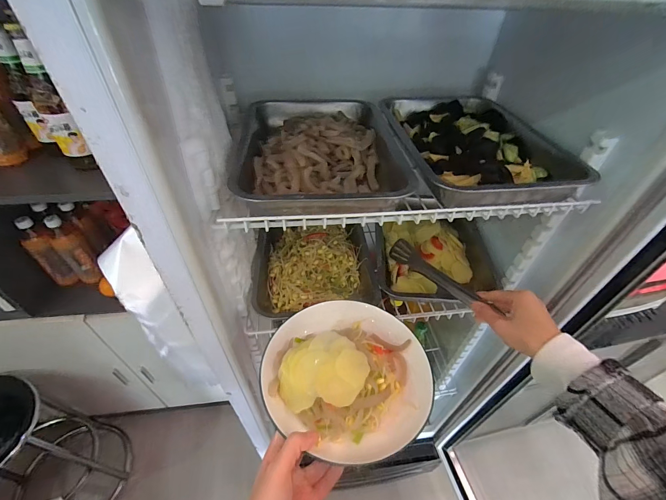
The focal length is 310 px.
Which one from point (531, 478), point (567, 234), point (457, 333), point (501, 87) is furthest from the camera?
point (531, 478)

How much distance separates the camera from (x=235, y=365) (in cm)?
52.3

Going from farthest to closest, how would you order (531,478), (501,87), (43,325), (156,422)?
(156,422) > (531,478) > (43,325) > (501,87)

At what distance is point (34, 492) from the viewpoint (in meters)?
1.125

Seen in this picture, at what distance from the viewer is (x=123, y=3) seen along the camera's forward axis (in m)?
0.220

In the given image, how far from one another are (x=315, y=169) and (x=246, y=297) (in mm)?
241

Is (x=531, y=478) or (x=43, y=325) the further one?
(x=531, y=478)

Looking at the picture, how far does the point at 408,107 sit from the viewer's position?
56.6cm

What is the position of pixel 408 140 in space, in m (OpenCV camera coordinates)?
(0.105, -0.152, 0.432)

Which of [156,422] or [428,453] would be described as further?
[156,422]

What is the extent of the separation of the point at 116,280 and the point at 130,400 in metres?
0.982

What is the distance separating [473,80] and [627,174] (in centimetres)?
35.5

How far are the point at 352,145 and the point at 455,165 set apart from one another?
0.480 feet

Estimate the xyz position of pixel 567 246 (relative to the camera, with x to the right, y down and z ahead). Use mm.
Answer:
(351, -6, 462)

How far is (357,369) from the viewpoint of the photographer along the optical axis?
341mm

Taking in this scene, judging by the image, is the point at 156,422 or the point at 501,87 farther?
the point at 156,422

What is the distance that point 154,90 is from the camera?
26.2 centimetres

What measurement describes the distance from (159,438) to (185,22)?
1.465 metres

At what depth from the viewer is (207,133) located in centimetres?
33.2

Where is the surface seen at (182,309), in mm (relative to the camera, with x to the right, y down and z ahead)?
(-195, 76, 400)

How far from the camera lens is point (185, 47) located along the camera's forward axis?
0.286 metres

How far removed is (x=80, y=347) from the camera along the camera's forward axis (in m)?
1.065

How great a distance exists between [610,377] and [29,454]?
5.963 ft
